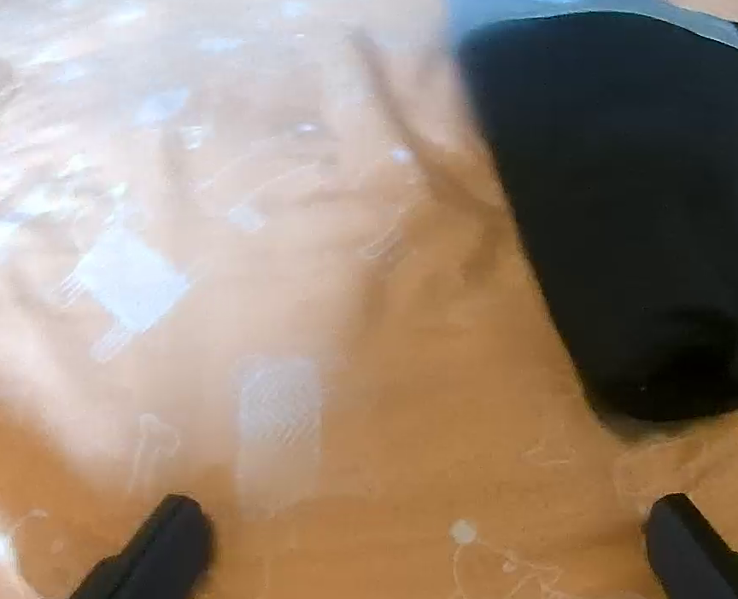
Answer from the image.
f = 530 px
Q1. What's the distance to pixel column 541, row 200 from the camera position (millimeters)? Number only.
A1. 151

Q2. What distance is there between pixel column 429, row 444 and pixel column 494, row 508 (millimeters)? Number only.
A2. 20

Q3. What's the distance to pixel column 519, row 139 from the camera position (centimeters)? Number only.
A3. 17.0

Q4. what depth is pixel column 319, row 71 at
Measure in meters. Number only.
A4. 0.224

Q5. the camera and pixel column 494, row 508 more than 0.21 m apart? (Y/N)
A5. N.

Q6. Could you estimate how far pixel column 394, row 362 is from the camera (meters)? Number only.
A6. 0.125

